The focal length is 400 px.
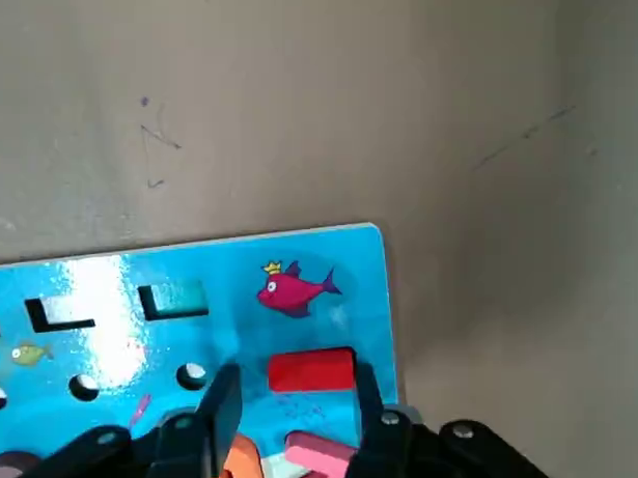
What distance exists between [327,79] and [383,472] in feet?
0.380

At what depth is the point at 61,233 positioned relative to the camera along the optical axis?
150mm

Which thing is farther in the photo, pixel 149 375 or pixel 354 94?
pixel 149 375

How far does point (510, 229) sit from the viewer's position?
0.147m

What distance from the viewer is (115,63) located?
0.135 metres

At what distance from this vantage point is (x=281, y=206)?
146 mm

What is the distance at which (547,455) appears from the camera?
6.72 inches

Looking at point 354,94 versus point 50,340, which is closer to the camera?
point 354,94

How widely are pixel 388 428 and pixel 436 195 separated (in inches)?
3.19

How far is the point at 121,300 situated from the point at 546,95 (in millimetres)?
170

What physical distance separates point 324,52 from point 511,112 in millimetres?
67

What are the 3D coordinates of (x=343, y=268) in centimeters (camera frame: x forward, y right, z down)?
(14.8, 0.9, 1.1)

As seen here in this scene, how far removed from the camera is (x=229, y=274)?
0.149 meters

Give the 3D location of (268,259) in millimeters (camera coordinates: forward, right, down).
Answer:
(147, -19, 8)

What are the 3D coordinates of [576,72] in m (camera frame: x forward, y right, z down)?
(0.134, 0.087, -0.056)

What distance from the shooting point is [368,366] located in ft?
0.452

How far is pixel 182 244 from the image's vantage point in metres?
0.149

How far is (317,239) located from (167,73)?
7.7 cm

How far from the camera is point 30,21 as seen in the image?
0.435 feet

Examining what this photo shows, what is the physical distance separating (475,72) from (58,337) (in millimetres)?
183

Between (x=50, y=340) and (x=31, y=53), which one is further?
(x=50, y=340)
